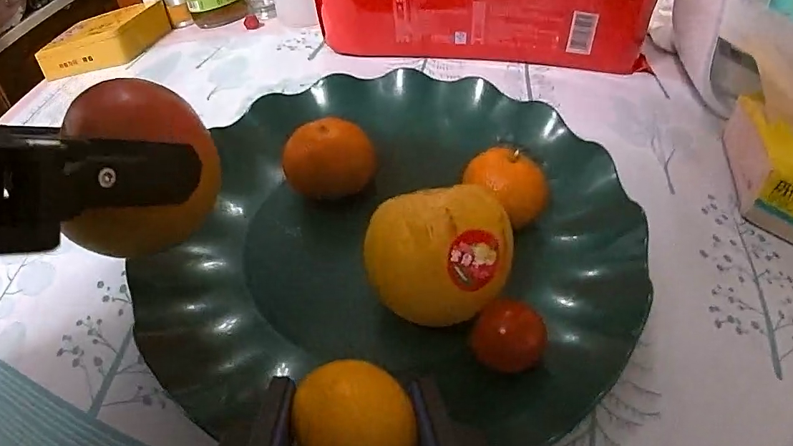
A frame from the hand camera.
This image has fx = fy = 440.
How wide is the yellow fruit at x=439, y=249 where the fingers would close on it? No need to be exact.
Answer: That'd be about 5 centimeters.
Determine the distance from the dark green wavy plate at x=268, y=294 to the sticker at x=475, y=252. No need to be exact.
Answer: I get 10 centimeters.
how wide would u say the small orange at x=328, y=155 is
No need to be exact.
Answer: roughly 5 centimeters
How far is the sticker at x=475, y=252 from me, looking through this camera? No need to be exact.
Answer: About 14 centimeters.
